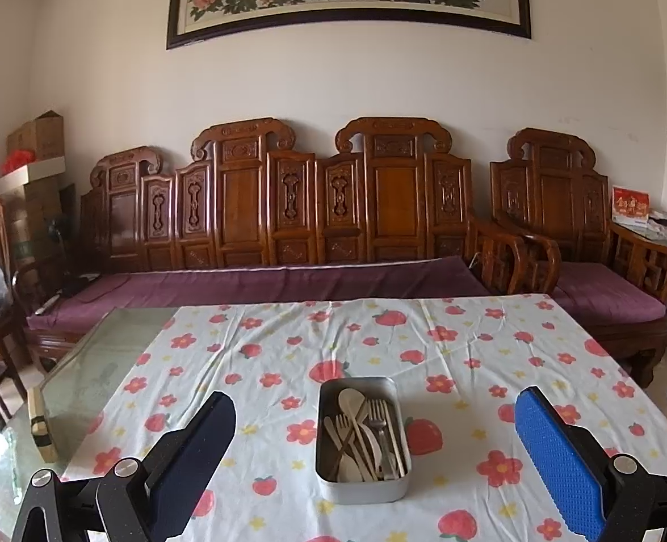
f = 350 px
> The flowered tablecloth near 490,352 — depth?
Roughly 0.67 metres.
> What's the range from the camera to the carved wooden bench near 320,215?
Roughly 1.55 metres.
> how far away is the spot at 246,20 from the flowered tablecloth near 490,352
Roughly 1.73 metres.
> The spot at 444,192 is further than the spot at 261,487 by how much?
Roughly 1.08 metres.
